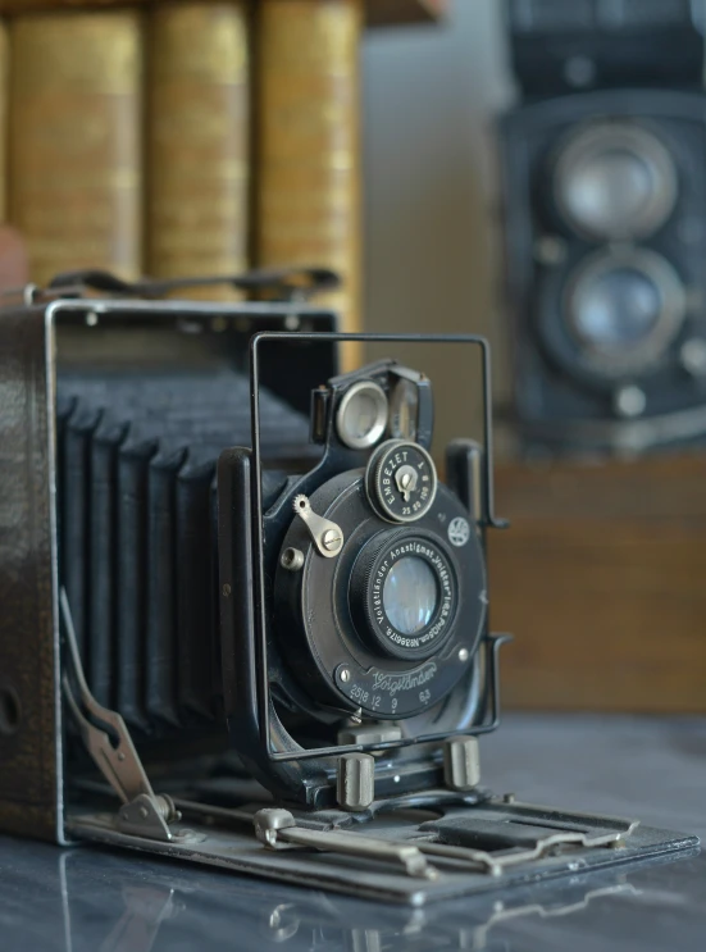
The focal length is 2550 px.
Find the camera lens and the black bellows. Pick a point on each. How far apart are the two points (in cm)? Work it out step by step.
Camera lens: pixel (404, 595), depth ≈ 56.4 cm
Black bellows: pixel (154, 529), depth ≈ 61.0 cm
Offset across the image ≈ 6.0 cm
Depth offset = 61.0 − 56.4 = 4.6 cm
Straight-line distance = √(offset across the image² + depth offset²) = √(6.0² + 4.6²) = 7.6 cm
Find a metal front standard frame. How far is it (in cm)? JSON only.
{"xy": [258, 543], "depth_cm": 55.3}
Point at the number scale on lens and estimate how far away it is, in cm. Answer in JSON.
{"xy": [401, 481], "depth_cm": 56.5}
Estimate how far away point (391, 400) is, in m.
0.580
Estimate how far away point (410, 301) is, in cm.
95.6
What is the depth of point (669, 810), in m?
0.607
